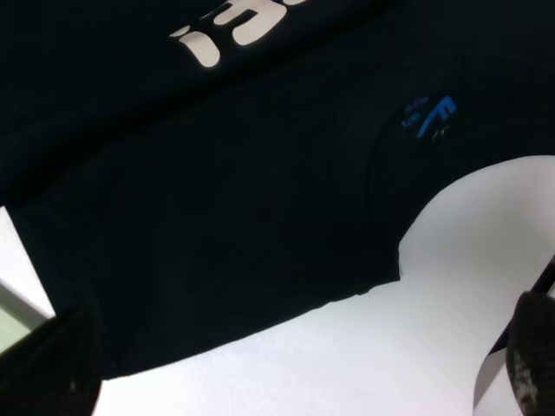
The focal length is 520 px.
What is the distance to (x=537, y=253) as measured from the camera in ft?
1.085

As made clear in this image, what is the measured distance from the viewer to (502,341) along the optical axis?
1.080ft

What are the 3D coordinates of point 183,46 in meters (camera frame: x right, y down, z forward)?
(-0.054, -0.091, 0.292)

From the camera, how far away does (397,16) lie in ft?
1.012

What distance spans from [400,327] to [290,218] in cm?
9.5

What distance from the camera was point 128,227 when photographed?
30.2 cm

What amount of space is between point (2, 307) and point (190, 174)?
12.5cm

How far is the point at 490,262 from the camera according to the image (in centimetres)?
32.9

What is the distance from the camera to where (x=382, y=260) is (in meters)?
0.320

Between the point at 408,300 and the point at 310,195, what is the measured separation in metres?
0.090

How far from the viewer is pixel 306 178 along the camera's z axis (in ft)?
1.026

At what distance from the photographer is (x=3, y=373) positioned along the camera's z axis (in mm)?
92

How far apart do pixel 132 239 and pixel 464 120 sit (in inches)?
8.12

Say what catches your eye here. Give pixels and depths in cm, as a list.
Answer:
- shirt (218, 173): 30.7 cm

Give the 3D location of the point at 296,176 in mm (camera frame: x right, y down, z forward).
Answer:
(8, -21, 312)
